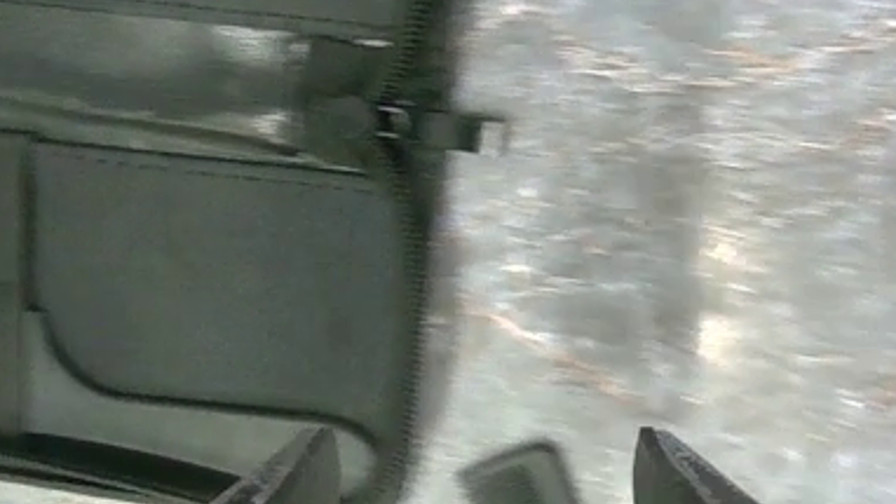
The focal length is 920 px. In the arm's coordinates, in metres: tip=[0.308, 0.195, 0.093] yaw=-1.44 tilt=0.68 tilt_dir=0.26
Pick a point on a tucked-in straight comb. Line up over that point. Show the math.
Tucked-in straight comb: pixel (526, 502)
Spot straight below the gripper: (523, 347)
Gap right in the picture ≈ 0.000 m
Gap up in the picture ≈ -0.040 m
Picture right, in the arm's axes = (cos(yaw), sin(yaw)) = (cos(-1.44), sin(-1.44)) = (0.130, -0.991)
Picture up, in the arm's axes = (-sin(yaw), cos(yaw)) = (0.991, 0.130)
Move = gap right × picture right + gap up × picture up = 0.000 × (0.130, -0.991) + (-0.040) × (0.991, 0.130) = (-0.040, -0.005) m
Target = tip + move = (0.308, 0.195) + (-0.040, -0.005) = (0.268, 0.190) m
Distance to move = √((-0.040)² + (-0.005)²) = 0.040 m
Lined up before moving (within 0.02 m)? 0.040 ≥ 0.02, so no
